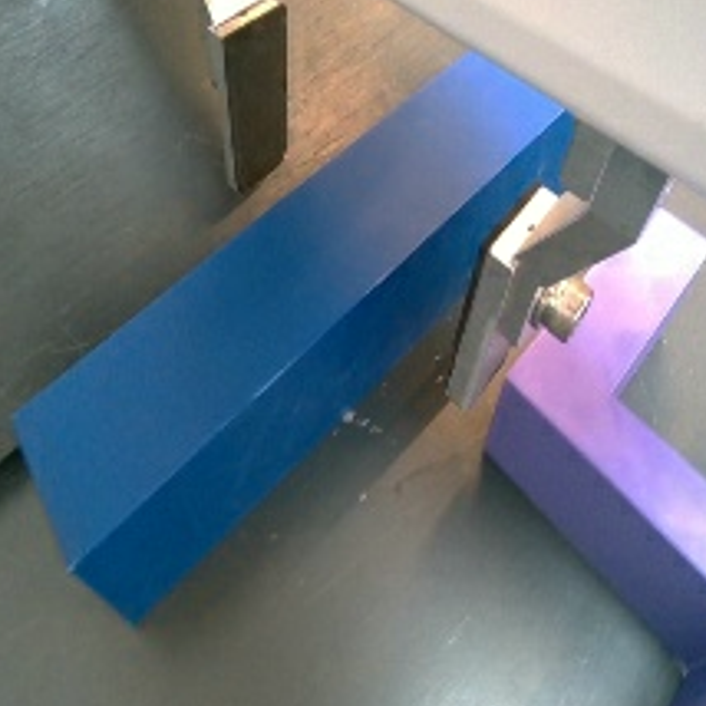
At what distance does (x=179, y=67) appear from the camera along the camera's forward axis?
166 millimetres

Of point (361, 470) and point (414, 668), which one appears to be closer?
point (414, 668)

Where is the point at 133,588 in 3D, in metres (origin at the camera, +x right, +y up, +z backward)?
(-0.055, -0.044, -0.124)

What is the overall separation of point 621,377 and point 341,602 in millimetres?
83

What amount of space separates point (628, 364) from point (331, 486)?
3.21 inches

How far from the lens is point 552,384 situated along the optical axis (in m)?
0.130

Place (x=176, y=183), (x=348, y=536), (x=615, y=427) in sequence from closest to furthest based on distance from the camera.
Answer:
(x=615, y=427) → (x=348, y=536) → (x=176, y=183)

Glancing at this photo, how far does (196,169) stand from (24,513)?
0.096 meters

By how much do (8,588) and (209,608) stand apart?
0.191ft

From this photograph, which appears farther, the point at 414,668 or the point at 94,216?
the point at 94,216

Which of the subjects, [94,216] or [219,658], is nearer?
[219,658]

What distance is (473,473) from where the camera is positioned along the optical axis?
15.3 cm

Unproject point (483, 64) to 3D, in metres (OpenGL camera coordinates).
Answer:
(0.044, 0.073, -0.177)

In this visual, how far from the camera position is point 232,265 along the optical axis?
13.9 cm

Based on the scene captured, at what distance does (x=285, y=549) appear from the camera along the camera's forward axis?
0.143 metres

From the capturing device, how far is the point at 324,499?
149 mm

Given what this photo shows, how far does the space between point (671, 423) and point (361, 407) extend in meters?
0.093

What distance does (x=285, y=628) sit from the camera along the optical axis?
0.134 m

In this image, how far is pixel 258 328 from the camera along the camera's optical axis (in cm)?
13.0

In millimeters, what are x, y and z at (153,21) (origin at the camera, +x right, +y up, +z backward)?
(-64, 80, -162)

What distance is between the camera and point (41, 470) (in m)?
0.113

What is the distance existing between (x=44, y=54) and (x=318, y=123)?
0.295 feet

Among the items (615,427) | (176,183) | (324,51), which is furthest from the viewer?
(324,51)
